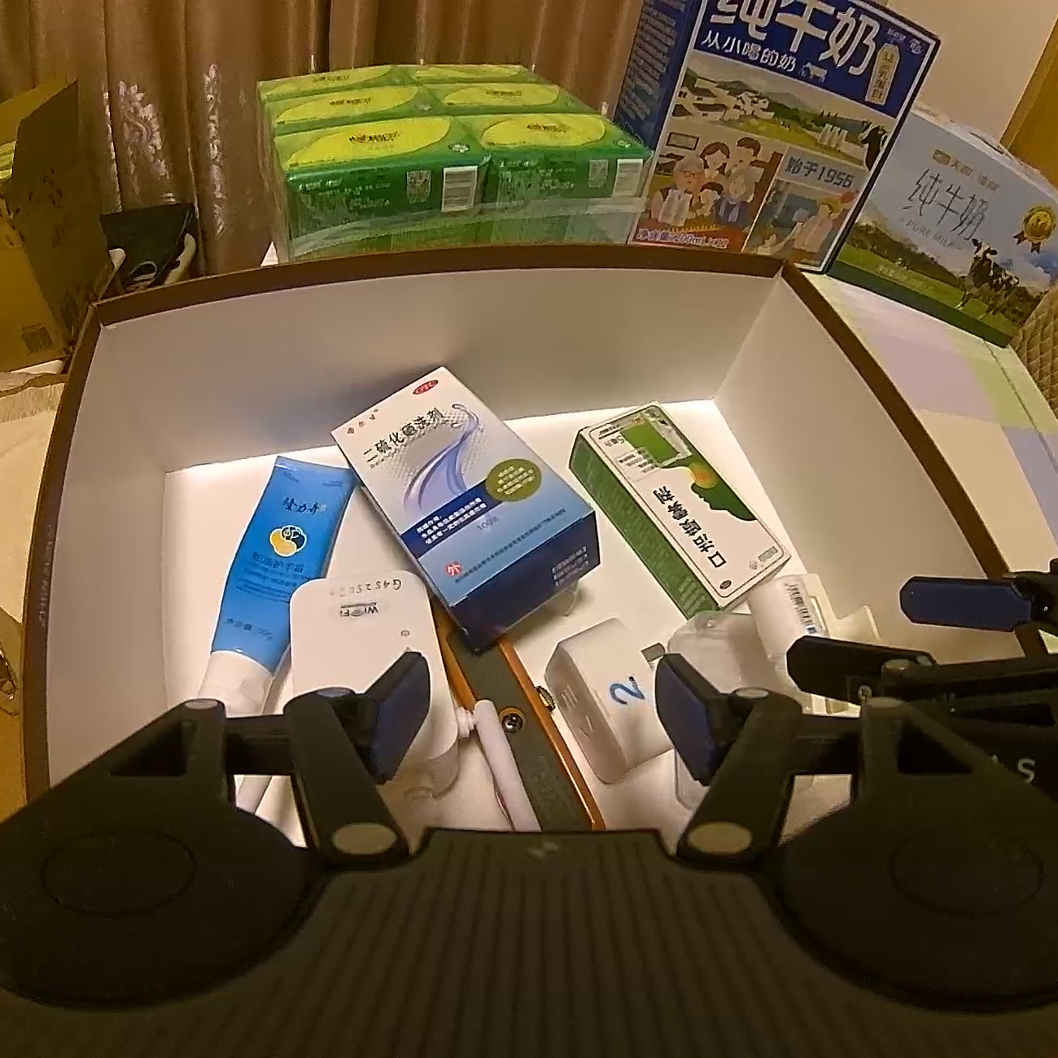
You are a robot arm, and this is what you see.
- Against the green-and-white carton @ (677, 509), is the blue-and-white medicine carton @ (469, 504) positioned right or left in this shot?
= left
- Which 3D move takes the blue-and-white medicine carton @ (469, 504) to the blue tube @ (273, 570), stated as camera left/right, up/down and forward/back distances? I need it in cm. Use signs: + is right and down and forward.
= -9.3, 2.9, 2.2
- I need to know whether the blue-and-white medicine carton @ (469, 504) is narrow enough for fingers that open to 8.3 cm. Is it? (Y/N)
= Y
